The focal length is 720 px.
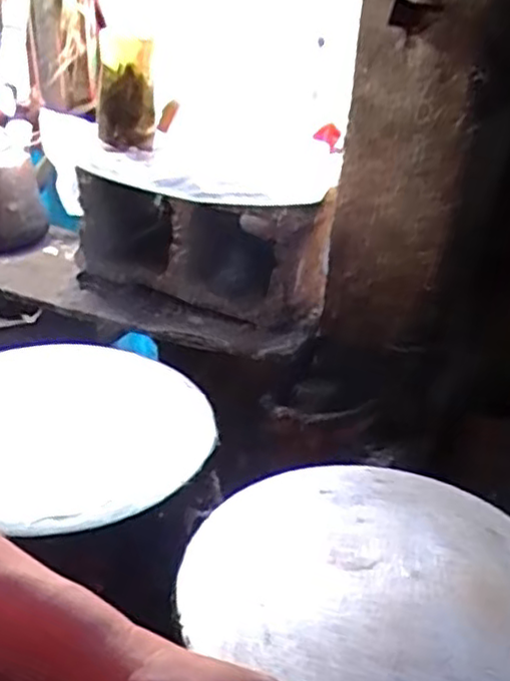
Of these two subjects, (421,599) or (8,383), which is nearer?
(421,599)

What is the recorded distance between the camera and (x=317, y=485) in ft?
2.616

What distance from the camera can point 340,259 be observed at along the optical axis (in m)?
1.124

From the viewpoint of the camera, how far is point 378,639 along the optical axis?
0.598 m

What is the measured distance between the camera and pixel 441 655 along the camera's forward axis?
0.587 metres

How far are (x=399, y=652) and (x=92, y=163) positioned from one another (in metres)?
0.816

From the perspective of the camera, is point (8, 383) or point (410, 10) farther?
point (8, 383)

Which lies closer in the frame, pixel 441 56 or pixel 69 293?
pixel 441 56

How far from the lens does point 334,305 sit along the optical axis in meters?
1.172

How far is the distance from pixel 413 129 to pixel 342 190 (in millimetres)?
184

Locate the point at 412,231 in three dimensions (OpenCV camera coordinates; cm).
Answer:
(22.5, -15.5, 103.2)

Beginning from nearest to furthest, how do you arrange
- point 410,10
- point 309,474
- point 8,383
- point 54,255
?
1. point 309,474
2. point 410,10
3. point 8,383
4. point 54,255

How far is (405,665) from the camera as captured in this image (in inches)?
22.66

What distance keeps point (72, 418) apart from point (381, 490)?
0.439m

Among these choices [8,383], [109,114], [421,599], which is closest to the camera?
[421,599]

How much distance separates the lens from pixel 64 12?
1317 mm

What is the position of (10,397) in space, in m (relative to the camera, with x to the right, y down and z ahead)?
(-0.341, 0.080, 1.003)

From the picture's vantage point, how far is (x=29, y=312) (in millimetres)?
1132

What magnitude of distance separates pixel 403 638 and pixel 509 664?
9.2 cm

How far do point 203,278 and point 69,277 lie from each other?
9.22 inches

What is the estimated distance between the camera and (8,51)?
1431 millimetres

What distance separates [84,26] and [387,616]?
1.153 m

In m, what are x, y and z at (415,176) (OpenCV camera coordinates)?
(0.216, -0.220, 0.979)
